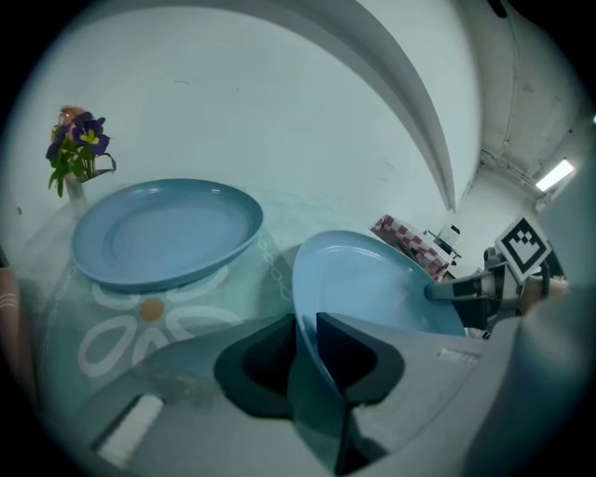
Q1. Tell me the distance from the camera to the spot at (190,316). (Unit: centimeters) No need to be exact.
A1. 10 cm

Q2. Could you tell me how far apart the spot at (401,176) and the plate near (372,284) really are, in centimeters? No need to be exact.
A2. 107 cm

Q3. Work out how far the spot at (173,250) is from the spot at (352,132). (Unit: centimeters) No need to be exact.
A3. 74 cm

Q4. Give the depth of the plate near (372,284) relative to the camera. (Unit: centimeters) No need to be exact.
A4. 18 cm

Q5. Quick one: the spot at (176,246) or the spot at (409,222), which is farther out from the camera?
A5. The spot at (409,222)

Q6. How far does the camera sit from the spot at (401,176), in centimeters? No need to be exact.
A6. 85 cm

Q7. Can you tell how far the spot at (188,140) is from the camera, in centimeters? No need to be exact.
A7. 30 cm

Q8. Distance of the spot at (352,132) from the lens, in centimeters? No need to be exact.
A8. 52 cm

